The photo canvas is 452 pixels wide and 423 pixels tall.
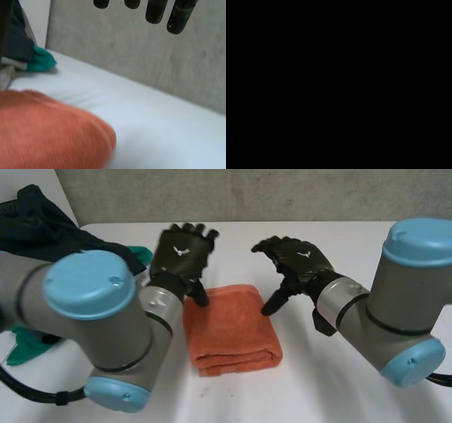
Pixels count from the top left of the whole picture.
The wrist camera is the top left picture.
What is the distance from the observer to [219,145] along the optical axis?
389 mm

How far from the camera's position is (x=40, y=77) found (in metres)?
0.501

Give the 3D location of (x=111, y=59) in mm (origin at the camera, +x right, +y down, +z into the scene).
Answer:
(-9, -97, 742)

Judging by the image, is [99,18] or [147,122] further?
[99,18]

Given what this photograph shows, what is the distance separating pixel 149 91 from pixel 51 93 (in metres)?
0.323

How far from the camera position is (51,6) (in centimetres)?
85.6

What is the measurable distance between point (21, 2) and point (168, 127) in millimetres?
746

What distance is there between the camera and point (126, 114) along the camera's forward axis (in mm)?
418

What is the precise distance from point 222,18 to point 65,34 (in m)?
0.588

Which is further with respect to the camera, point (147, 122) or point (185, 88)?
point (185, 88)

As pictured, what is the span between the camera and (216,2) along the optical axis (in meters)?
0.539

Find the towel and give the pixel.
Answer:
(13, 146)

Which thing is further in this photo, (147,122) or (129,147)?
(147,122)

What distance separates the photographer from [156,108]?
19.51 inches

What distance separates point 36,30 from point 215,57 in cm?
71.2

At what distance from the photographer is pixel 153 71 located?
664 millimetres

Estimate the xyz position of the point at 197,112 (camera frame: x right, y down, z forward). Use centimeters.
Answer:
(22.4, 7.5, 54.2)

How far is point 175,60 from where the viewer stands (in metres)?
0.622
